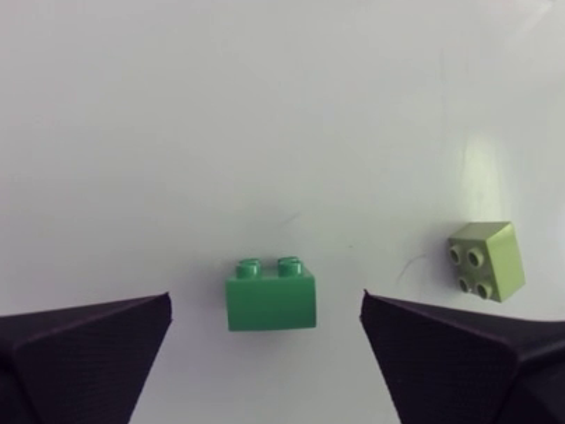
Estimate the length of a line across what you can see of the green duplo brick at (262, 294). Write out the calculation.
Physical size ≈ 3.1 cm
Endpoints: (225, 296), (314, 292)
Size in the image = √((314 - 225)² + (296 - 292)²) = 89 px
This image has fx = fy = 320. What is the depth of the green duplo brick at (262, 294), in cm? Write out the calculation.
Distance from the camera = focal length · physical size / size in the image = 320 · 3.1 / 89 = 11.1 cm
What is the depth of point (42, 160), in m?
0.14
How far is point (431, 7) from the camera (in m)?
0.14
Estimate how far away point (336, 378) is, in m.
0.14
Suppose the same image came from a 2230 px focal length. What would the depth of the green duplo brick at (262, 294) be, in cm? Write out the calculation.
Distance from the camera = focal length · physical size / size in the image = 2230 · 3.1 / 89 = 77.7 cm
